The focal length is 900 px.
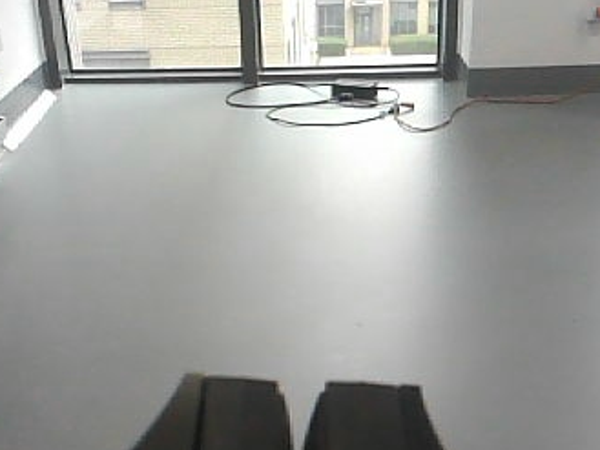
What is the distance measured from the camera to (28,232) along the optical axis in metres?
2.426

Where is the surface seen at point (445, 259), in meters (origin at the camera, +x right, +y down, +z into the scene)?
(0.358, 0.085, 2.196)

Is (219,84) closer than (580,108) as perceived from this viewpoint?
No

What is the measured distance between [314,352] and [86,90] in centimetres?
231.3

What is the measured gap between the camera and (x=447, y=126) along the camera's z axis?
313.5cm

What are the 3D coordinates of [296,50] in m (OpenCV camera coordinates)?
(-0.013, -0.742, 3.809)

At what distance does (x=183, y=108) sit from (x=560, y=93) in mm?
1440

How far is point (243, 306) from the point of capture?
2.005 metres

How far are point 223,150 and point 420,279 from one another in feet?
3.662

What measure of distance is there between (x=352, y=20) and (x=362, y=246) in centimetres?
172.3

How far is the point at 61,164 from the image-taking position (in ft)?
9.591

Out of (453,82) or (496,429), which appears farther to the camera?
(453,82)

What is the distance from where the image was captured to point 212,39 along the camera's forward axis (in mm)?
3821

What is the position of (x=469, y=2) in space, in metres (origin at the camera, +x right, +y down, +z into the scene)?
(0.636, -0.833, 3.398)

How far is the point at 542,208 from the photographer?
8.076 feet

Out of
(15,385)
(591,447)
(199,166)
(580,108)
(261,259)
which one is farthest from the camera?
(580,108)

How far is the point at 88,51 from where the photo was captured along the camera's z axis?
3.888 m

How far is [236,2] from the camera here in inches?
147.56

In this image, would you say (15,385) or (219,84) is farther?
(219,84)

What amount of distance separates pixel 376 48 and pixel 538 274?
1.894 metres

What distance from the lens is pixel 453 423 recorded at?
1.594 metres

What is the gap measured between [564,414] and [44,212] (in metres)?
1.580

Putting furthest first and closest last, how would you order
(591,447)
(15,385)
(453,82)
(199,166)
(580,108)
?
(453,82)
(580,108)
(199,166)
(15,385)
(591,447)
